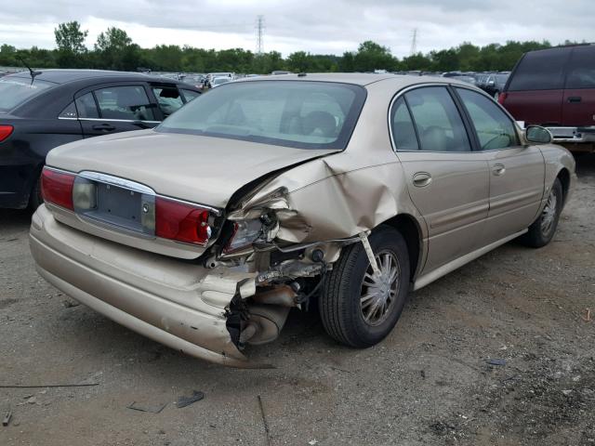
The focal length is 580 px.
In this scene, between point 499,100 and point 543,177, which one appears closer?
point 543,177

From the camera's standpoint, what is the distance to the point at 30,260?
4785 millimetres

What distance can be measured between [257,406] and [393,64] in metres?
81.1

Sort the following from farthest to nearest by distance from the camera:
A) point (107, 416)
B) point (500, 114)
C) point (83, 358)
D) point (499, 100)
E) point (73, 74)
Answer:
point (499, 100) > point (73, 74) > point (500, 114) > point (83, 358) > point (107, 416)

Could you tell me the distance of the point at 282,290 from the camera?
114 inches

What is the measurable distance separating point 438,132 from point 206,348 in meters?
2.18

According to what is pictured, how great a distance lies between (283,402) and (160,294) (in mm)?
821

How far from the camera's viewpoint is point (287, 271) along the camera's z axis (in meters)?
2.85

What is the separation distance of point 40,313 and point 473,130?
10.6 feet

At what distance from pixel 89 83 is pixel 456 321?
434 cm

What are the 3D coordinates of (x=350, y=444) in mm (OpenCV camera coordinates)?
(233, 982, 2561)

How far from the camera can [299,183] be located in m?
2.72

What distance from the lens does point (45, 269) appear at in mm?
3336

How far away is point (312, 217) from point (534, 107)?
7.21 m

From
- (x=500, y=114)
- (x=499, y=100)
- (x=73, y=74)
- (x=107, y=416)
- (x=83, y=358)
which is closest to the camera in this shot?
(x=107, y=416)

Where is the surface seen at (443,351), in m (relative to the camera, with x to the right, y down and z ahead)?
(0.87, 0.77, 3.45)

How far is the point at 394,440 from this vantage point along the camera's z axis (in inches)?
102

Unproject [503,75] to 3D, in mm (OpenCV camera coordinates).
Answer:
(9251, -6620, 25984)

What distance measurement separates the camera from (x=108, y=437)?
257cm

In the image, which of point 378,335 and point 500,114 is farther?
point 500,114

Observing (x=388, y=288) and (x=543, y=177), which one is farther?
(x=543, y=177)

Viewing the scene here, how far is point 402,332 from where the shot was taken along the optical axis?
3695 mm

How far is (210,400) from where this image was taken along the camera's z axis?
289 cm
